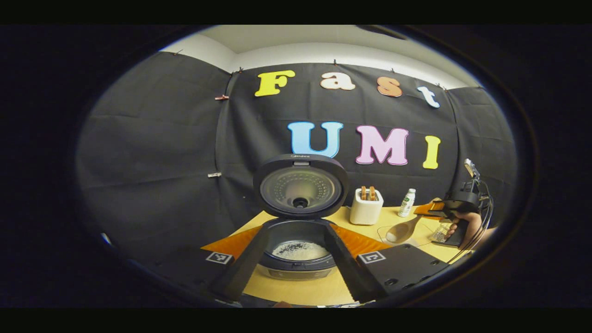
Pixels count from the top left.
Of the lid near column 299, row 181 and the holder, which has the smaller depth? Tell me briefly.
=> The lid, it seems.
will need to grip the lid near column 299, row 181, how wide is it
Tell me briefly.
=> 0.240 m, roughly.
